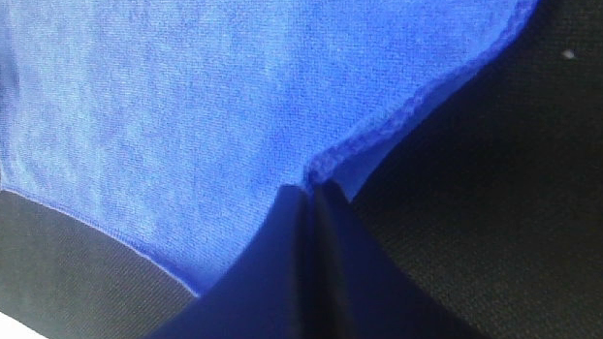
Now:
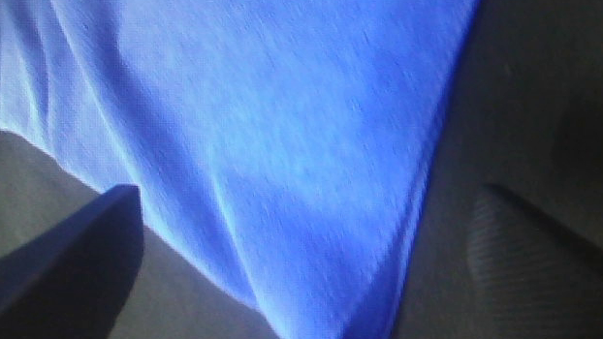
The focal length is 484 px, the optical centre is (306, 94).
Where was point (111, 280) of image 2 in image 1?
on the gripper
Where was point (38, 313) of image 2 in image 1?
on the gripper
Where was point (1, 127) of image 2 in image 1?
out of view
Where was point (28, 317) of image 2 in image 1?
on the gripper
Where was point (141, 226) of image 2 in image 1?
on the gripper
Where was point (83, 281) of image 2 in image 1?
on the gripper
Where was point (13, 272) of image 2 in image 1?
on the gripper
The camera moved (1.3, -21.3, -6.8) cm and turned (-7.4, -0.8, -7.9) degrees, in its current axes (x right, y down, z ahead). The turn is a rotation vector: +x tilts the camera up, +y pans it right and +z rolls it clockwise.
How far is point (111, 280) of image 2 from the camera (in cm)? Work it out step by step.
In image 1: it moves with the camera, so can't triangulate
Depth by eye: about 10.2 cm
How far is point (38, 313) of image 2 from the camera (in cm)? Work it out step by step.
In image 1: it moves with the camera, so can't triangulate
Depth by eye: about 7.5 cm
